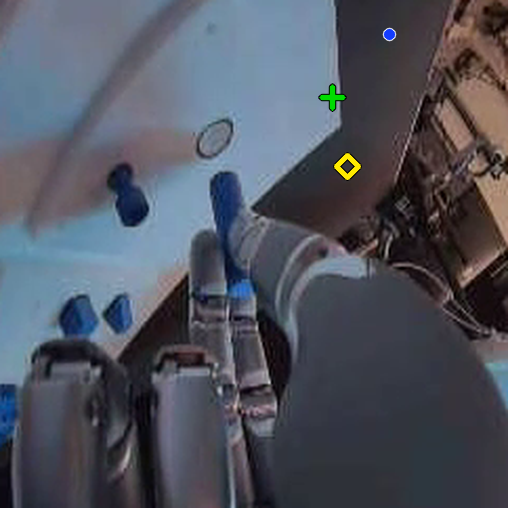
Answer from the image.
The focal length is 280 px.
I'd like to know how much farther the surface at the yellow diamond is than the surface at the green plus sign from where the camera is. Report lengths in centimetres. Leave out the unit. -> 12.8
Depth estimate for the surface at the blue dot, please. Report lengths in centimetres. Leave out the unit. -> 16.5
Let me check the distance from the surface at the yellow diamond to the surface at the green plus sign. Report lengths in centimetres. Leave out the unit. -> 13.9
